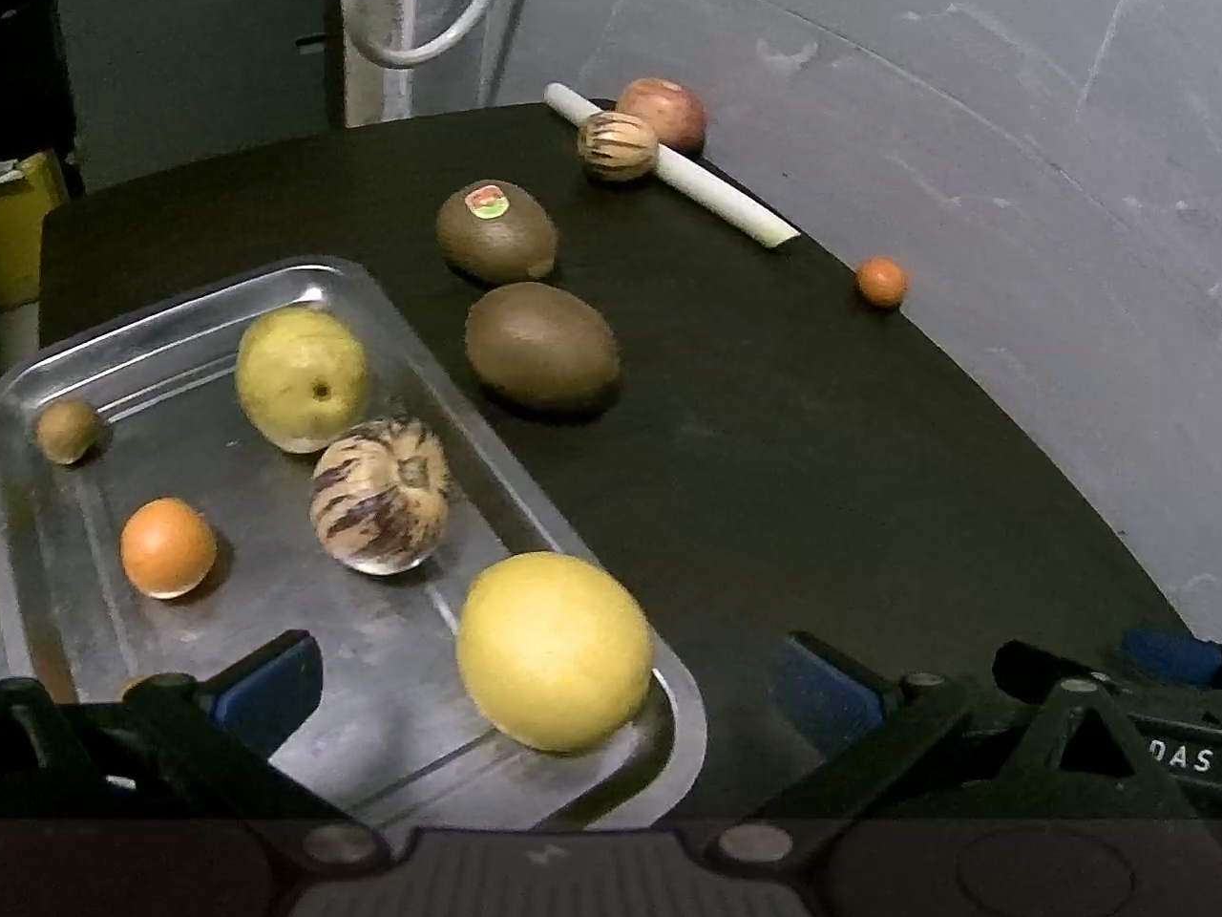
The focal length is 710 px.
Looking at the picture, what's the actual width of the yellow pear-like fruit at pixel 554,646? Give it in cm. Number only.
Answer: 5.8
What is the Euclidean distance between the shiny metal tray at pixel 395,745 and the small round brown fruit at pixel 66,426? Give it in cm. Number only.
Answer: 19.0
